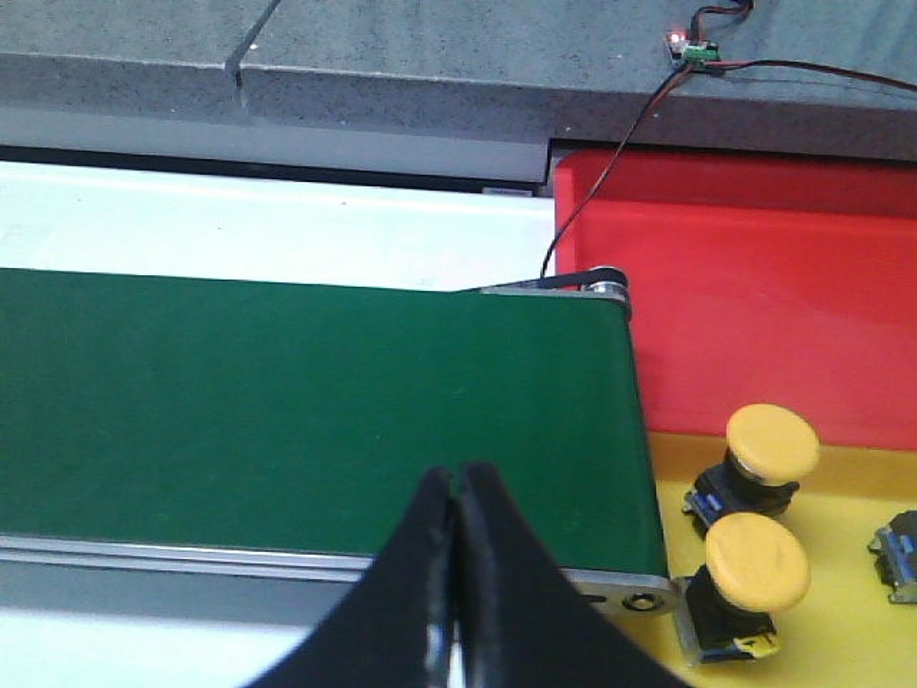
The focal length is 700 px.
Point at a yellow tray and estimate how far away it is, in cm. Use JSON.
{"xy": [846, 637], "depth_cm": 31.7}
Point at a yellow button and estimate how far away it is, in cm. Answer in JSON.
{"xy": [755, 559], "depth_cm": 26.4}
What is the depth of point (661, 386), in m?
0.412
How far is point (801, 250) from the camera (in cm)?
50.0
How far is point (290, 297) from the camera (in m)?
0.365
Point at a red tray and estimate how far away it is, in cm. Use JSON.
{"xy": [768, 265], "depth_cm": 48.9}
